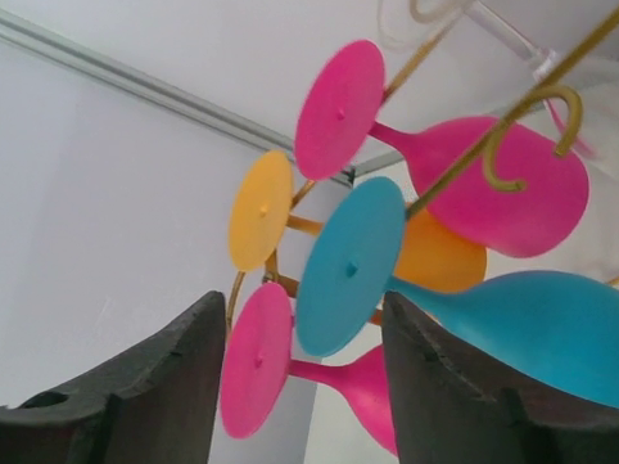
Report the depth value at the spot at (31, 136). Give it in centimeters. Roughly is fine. It's 67 cm away.
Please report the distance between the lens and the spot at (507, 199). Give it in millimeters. It's 296 mm away.
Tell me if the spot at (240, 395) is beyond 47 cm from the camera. no
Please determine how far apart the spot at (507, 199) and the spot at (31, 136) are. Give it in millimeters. ~625 mm
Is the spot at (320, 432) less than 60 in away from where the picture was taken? yes
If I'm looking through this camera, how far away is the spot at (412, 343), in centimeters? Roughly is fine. Estimated at 10 cm.
